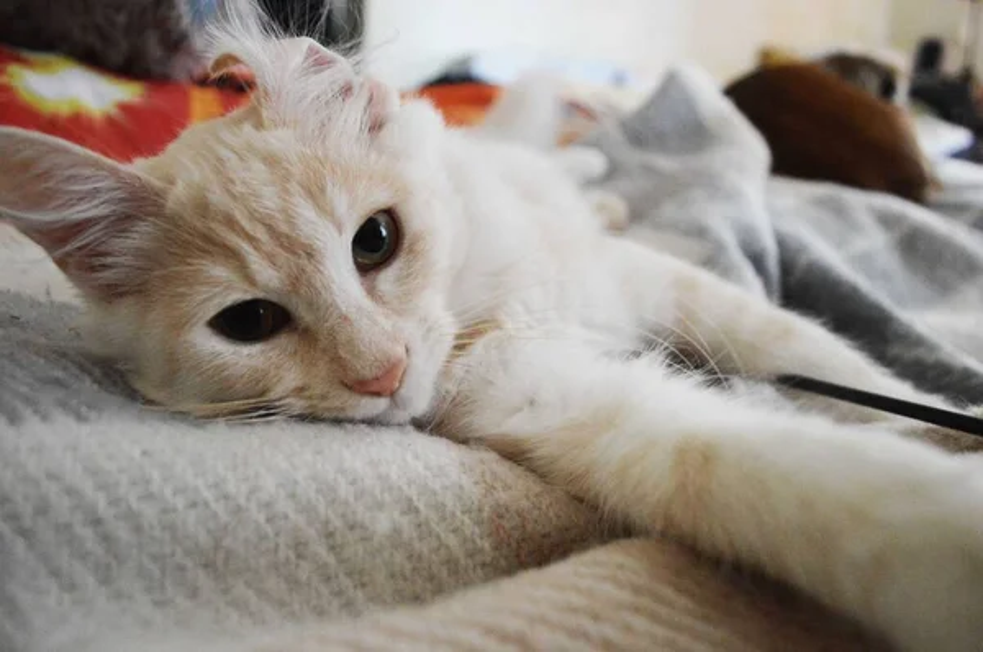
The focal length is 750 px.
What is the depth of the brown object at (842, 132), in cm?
50.9
